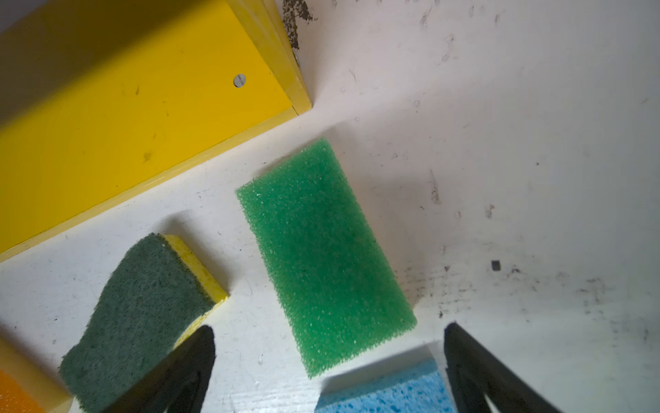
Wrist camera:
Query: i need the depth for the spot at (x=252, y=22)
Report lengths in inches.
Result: Roughly 4 inches from the viewpoint.
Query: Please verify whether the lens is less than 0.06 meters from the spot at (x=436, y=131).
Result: Nope.
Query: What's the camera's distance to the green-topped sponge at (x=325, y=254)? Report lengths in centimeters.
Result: That's 13 centimeters.
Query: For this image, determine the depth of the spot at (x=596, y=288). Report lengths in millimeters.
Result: Somewhere near 125 millimeters.
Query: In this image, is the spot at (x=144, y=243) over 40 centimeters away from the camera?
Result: Nope.
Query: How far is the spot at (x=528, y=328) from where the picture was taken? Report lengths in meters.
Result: It's about 0.13 meters away.
